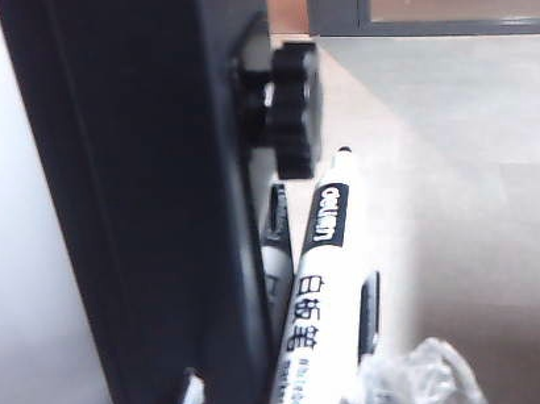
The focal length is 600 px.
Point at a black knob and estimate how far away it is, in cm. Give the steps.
Position in the image: (294, 113)
Opposite edges: (291, 178), (296, 43)
Apparent span = sqrt((296 - 291)^2 + (178 - 43)^2) = 135 px
Actual span: about 2.1 cm
Depth = focal length * actual span / apparent span = 600 * 2.1 / 135 = 9.3 cm
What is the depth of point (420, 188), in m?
1.60
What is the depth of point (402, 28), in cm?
258.3
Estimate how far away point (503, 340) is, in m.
1.15
